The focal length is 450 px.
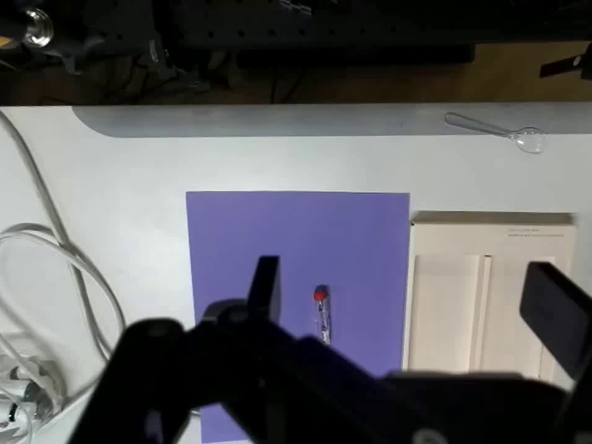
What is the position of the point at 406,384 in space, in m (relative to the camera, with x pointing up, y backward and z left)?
(-0.034, -0.093, -0.023)

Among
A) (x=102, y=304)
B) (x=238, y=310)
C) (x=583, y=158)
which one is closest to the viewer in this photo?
(x=238, y=310)

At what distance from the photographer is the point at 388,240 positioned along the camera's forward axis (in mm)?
528

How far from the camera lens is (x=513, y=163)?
49.9cm

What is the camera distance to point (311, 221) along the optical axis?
0.528 m

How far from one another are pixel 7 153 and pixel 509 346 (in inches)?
24.89

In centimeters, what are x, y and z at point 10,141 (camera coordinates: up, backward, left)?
(9.0, -52.5, 31.9)

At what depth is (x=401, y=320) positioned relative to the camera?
0.550 meters

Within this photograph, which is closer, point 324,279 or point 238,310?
point 238,310

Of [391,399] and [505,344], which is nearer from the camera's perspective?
[391,399]

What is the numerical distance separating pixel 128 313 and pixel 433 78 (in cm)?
100.5

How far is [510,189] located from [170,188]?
0.389 metres

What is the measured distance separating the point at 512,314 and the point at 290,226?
0.953 ft

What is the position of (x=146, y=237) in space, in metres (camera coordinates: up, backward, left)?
(-0.019, -0.544, 0.176)

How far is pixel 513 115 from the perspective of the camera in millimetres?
489

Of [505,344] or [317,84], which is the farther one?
[317,84]

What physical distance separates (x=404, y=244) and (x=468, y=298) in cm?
10.5

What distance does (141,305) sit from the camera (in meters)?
0.565

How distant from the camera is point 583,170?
49.6cm

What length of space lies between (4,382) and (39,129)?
30.6 centimetres

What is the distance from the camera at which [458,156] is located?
0.501 metres

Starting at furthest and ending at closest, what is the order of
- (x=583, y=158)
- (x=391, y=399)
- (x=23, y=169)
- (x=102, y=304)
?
(x=102, y=304) → (x=23, y=169) → (x=583, y=158) → (x=391, y=399)

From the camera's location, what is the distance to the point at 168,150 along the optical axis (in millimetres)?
518
